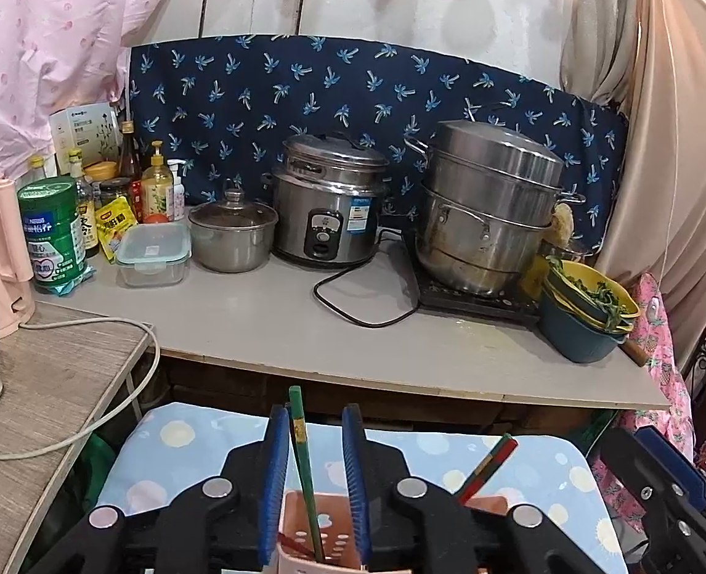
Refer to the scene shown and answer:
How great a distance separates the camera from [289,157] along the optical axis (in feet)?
2.455

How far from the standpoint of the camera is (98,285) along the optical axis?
627 mm

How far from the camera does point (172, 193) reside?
0.851 meters

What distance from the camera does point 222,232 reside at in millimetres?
703

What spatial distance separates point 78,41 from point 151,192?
44.8cm

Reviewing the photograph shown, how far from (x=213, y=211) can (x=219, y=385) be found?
34.8cm

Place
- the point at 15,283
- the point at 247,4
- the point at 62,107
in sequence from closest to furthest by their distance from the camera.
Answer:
the point at 15,283
the point at 62,107
the point at 247,4

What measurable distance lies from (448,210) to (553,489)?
51.3cm

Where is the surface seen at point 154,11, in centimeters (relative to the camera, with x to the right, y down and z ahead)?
(-56.7, -86.4, 81.0)

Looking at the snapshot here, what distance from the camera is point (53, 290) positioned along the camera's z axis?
55.8 cm

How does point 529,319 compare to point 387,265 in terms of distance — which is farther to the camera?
point 387,265

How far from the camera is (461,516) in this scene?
0.066m

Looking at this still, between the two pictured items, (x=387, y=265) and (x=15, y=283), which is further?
(x=387, y=265)

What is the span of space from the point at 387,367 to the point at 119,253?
1.751 ft

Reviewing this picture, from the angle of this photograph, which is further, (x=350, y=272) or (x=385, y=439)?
(x=350, y=272)

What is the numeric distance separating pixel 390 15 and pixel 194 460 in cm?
114.1

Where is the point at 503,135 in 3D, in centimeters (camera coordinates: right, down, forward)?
(27.6, -27.5, 61.4)

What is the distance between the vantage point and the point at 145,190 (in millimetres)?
799

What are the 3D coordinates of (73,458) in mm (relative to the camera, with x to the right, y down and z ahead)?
(-305, 185, 299)

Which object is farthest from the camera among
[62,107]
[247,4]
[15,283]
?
[247,4]

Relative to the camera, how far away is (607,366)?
701mm

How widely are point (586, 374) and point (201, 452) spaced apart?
715 mm

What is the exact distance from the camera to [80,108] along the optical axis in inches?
27.45
